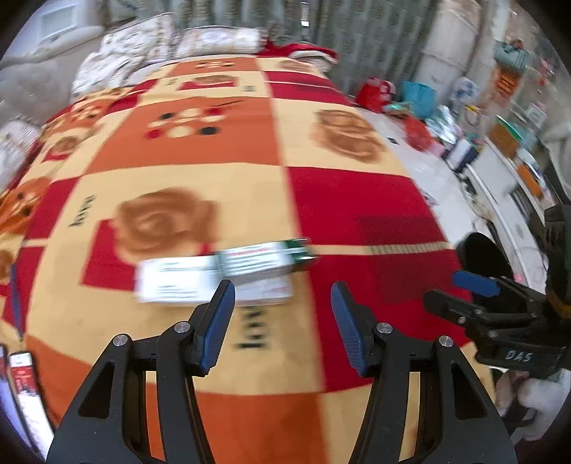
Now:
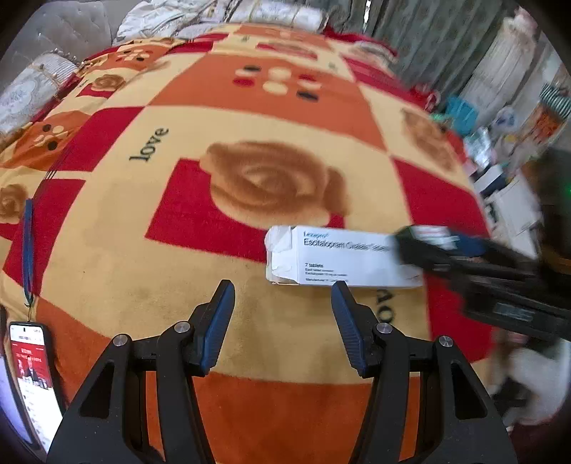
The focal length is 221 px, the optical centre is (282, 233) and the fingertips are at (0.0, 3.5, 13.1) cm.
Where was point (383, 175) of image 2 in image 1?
[269, 191]
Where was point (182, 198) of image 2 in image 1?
[101, 252]
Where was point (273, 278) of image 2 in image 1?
[142, 301]
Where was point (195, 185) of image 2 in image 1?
[109, 239]
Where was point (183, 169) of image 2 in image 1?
[103, 228]
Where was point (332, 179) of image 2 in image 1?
[208, 211]
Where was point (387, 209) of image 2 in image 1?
[265, 226]
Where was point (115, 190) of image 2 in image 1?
[62, 251]
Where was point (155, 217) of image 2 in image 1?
[85, 268]
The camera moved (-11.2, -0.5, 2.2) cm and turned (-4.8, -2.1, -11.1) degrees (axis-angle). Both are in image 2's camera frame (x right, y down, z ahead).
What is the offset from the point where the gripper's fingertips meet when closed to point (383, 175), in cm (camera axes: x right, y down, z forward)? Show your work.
Same point in image 1: (269, 191)
Lens distortion: too large to triangulate
Estimated depth ≈ 23.0 cm
Right of the camera ≈ 11.6 cm
Down from the camera ≈ -6.7 cm
From the fingertips = (right, down, depth) − fingertips = (11.6, -6.7, 23.0) − (0.0, 3.5, 13.1) = (11.6, -10.2, 9.9) cm
Is that point where the fingertips would close? no
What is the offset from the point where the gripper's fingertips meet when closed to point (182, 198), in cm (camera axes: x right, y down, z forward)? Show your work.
Same point in image 1: (101, 252)
Lens distortion: too large to triangulate
Estimated depth ≈ 16.7 cm
Right of the camera ≈ -8.3 cm
Down from the camera ≈ -2.9 cm
From the fingertips = (right, down, depth) − fingertips = (-8.3, -2.9, 16.7) − (0.0, 3.5, 13.1) = (-8.3, -6.4, 3.6) cm
Is that point where the fingertips would close? no
